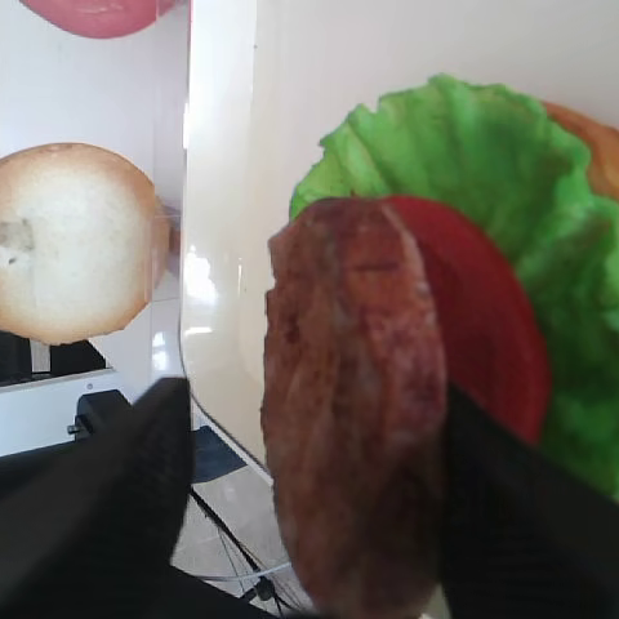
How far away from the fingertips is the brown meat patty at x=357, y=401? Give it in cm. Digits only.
1.9
